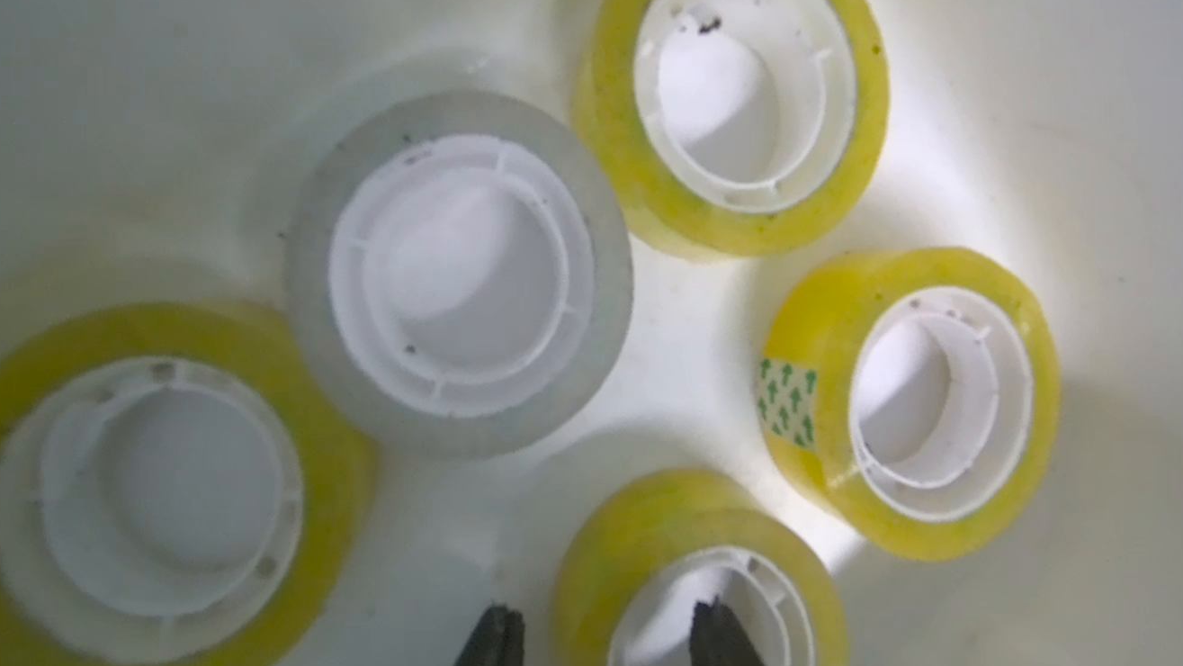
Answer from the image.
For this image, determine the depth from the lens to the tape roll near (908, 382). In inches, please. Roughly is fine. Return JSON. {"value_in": 5}
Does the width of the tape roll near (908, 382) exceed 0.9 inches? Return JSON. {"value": true}
